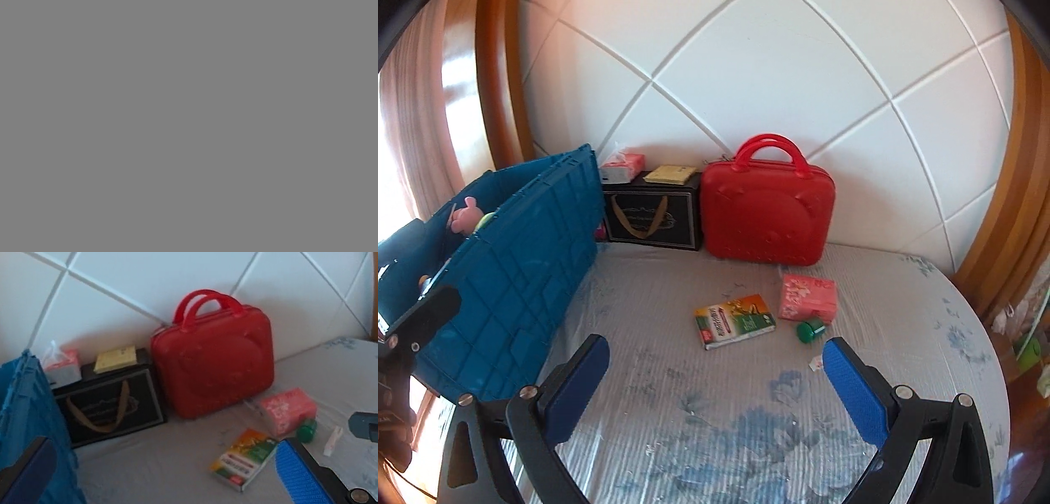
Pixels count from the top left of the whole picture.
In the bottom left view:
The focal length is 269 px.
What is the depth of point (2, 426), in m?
0.274
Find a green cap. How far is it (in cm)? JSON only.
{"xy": [307, 432], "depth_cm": 50.7}
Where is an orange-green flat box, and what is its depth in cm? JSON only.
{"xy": [244, 459], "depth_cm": 50.5}
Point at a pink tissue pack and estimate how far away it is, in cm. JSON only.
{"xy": [288, 409], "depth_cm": 55.7}
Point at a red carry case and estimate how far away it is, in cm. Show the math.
Location: (212, 359)
Edge pixels: (155, 368), (271, 328)
Apparent size = sqrt((271 - 155)^2 + (368 - 328)^2) = 123 px
True size: about 29.7 cm
Distance = focal length * true size / apparent size = 269 * 29.7 / 123 = 65.0 cm
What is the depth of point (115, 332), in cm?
70.2
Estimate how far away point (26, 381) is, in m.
0.409
